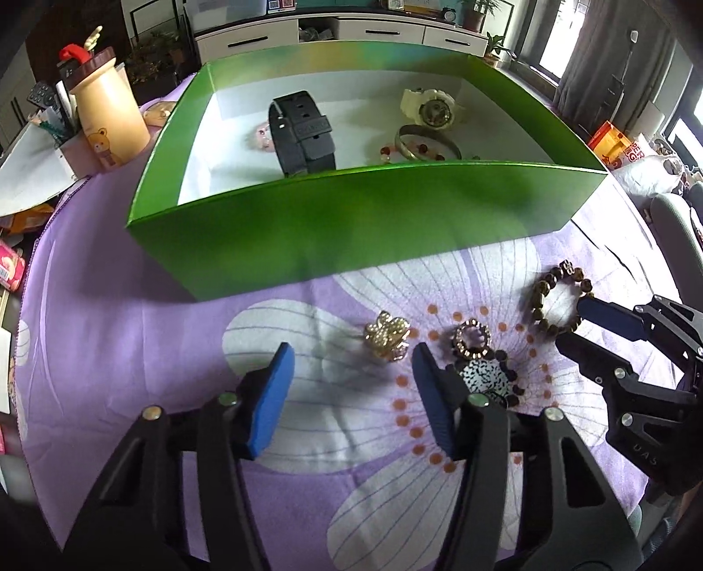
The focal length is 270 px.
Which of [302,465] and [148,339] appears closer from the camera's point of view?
[302,465]

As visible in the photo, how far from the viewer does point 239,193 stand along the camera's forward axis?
0.262 ft

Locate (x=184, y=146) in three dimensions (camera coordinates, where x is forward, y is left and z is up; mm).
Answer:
(131, 105, 83)

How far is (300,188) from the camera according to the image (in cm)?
8.6

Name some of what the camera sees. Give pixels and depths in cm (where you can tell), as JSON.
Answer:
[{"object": "purple floral tablecloth", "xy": [109, 333]}, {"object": "small beaded ring", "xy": [472, 339]}, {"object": "green open-topped cardboard box", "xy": [351, 219], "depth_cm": 10.9}]

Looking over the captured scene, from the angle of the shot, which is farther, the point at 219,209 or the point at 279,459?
the point at 279,459

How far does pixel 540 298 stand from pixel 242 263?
176 millimetres

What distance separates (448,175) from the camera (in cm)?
9.6

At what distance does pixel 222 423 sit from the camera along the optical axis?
0.062 m

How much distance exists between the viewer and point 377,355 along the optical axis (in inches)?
5.20

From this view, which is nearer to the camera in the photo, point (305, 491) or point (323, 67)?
point (305, 491)

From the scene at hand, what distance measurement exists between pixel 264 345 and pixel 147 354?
0.251 ft

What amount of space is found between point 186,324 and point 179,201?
0.229 ft

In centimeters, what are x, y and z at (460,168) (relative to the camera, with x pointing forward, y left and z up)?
(9.3, -4.3, 4.3)

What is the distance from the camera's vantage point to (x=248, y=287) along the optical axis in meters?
0.139

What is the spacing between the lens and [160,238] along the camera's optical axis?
85mm

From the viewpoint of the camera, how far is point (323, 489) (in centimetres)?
9.9

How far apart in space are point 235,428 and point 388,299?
103 mm
